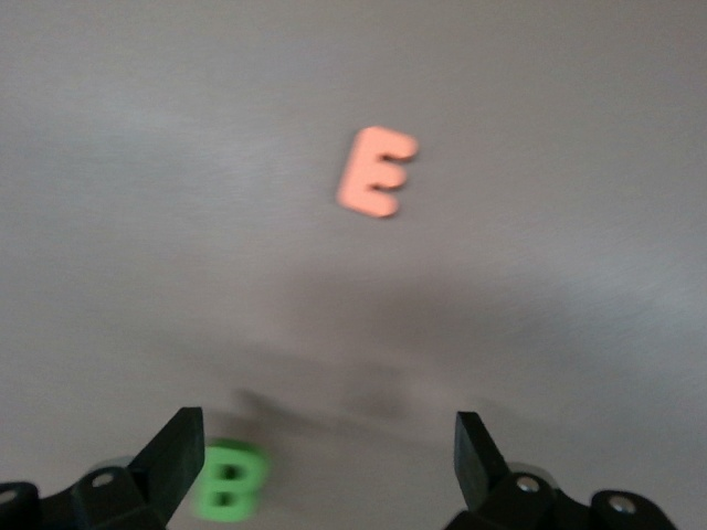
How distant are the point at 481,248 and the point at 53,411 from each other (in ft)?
0.632

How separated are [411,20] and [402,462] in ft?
0.593

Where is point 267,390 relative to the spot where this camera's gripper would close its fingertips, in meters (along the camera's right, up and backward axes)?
(-0.027, 0.012, -0.015)

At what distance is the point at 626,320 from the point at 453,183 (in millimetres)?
91

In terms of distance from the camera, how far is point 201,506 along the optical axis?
17.7cm

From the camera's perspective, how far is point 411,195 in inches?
6.82

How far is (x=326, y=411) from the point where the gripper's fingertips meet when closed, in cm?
1.5

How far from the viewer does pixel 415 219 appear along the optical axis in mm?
174

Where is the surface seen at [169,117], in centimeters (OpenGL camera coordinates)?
(-7.6, 6.2, -17.3)

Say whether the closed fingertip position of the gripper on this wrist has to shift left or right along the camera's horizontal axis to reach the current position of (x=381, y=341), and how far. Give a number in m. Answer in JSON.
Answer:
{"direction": "right", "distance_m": 0.020}

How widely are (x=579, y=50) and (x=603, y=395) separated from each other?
141 mm

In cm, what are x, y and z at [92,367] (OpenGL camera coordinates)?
(-11.2, -4.1, -17.9)

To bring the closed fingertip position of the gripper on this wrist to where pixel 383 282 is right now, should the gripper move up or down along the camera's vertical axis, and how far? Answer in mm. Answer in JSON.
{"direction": "up", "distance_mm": 57}

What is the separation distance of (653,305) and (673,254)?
2.2cm

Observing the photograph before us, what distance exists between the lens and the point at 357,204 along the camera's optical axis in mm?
170

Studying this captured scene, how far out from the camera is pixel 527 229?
173 millimetres

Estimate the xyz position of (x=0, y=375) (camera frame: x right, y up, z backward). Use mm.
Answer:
(-151, -45, -180)

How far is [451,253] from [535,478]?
91 millimetres

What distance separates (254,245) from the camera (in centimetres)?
17.6

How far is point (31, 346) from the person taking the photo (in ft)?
0.588

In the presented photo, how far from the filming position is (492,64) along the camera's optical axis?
0.170 m

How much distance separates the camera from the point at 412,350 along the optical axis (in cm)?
17.7
